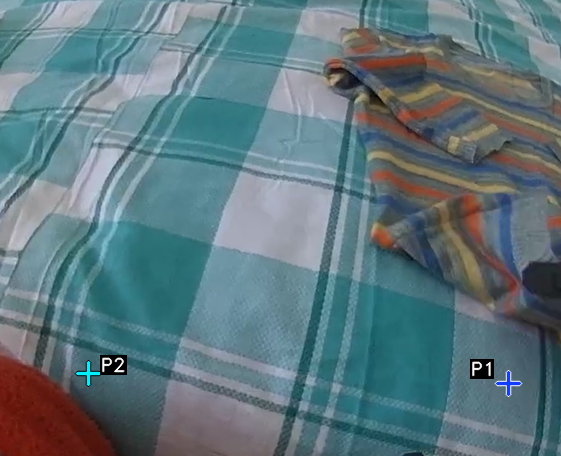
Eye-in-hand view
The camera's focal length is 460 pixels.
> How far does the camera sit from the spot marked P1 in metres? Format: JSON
{"estimate_m": 0.27}
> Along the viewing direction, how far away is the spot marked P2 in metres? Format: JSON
{"estimate_m": 0.27}
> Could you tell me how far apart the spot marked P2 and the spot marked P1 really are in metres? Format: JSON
{"estimate_m": 0.29}
